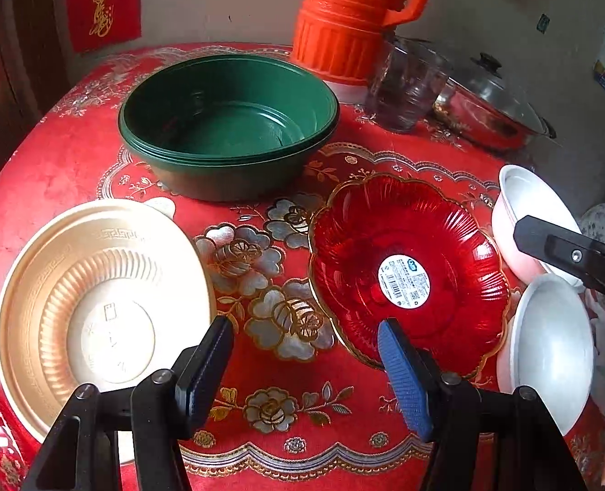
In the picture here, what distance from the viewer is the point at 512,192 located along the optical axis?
24.0 centimetres

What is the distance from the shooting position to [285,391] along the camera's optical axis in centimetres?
14.5

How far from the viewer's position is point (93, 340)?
13.5 centimetres

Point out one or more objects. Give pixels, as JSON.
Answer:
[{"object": "bench", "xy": [57, 162]}]

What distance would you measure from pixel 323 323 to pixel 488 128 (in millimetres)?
346

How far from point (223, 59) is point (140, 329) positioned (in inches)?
9.91

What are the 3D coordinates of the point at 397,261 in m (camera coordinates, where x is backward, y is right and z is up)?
(-0.203, 0.072, -0.012)

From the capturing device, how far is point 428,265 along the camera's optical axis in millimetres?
206

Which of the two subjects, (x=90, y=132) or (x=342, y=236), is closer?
(x=342, y=236)

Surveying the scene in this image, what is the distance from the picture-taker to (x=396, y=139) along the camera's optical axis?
29.5cm

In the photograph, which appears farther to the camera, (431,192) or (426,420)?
(431,192)

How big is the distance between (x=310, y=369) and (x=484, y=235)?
171 mm

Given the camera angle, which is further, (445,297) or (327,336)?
(445,297)

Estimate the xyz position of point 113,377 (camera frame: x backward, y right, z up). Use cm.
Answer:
(-12.7, -11.5, -7.8)

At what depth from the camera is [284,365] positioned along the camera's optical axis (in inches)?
6.05

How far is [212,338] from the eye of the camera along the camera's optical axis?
0.309 feet

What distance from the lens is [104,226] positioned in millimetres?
138

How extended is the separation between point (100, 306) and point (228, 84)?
236 millimetres
